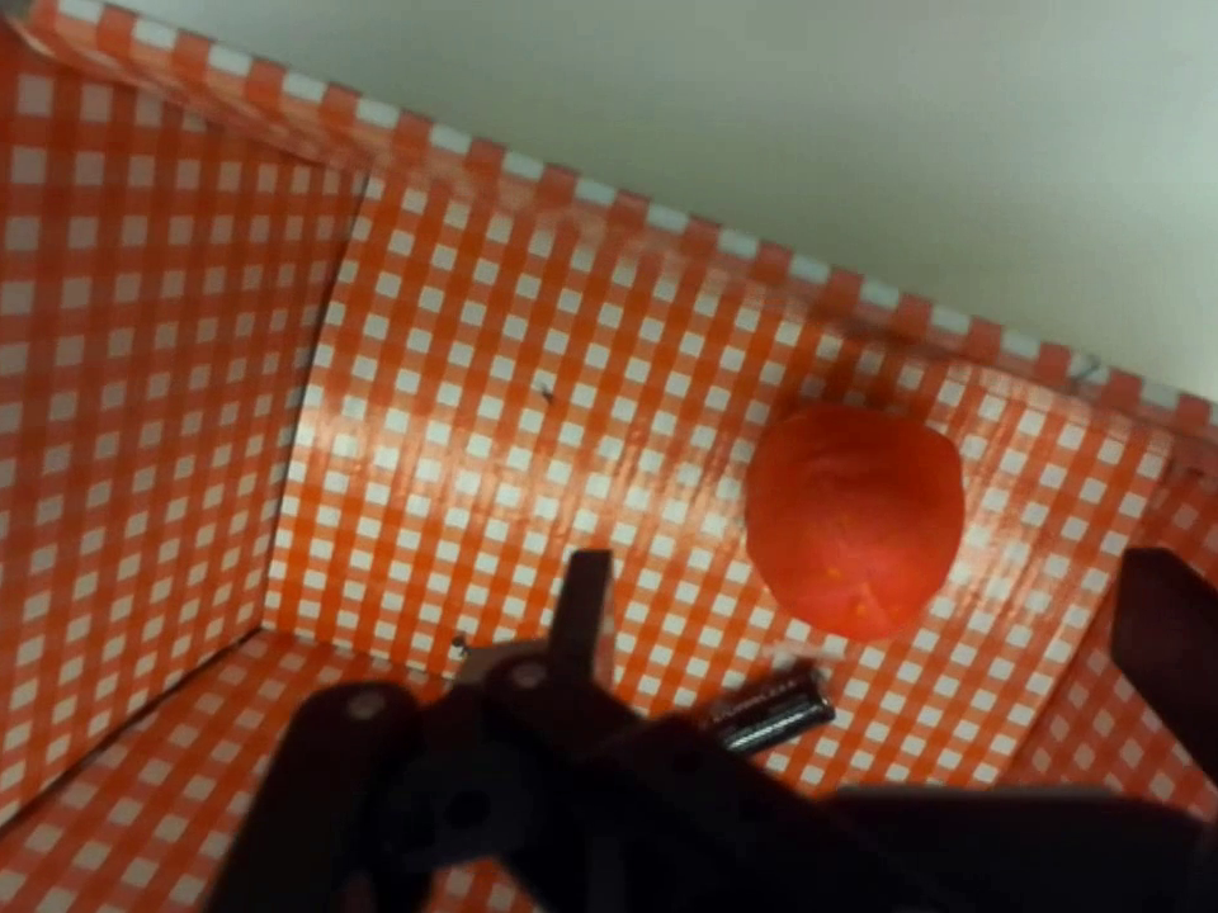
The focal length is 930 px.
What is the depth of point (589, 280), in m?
0.225
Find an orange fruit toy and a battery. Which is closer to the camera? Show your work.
Orange fruit toy: at (853, 486), depth ~ 19.6 cm
Battery: at (779, 705), depth ~ 25.0 cm
Compare the depths: 19.6 < 25.0
Answer: orange fruit toy
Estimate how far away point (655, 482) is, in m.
0.242
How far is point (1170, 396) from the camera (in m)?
0.133
